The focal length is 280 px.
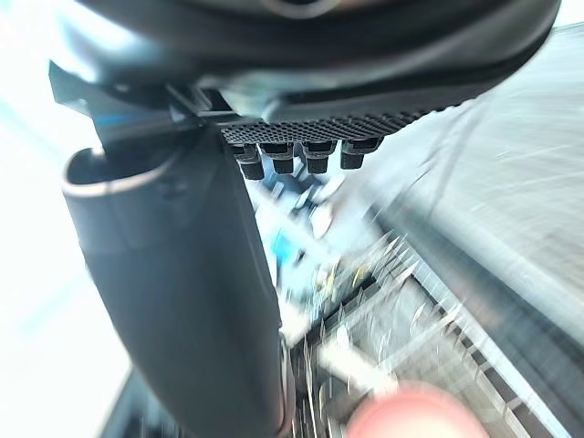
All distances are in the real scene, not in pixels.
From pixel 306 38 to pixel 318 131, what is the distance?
1.26 inches

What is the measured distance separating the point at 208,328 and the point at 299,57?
54 mm

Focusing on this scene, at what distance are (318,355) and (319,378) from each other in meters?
0.038

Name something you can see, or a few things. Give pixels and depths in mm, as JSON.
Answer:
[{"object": "plate", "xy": [401, 415], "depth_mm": 366}]

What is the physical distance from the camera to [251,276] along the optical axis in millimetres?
64

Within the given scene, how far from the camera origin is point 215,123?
6.0cm

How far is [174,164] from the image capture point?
5.0cm

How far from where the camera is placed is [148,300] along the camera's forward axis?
2.11 inches

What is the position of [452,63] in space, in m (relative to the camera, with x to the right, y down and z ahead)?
(0.026, -0.027, 0.045)

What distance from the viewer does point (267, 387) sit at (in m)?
0.076

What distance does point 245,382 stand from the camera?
7.0 cm

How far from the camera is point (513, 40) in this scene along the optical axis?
0.043 m

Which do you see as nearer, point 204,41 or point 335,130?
point 204,41

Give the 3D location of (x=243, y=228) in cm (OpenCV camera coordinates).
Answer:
(-1.2, 0.1, 6.3)

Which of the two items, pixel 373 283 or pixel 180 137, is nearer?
pixel 180 137

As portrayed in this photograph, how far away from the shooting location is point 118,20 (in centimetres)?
4.1
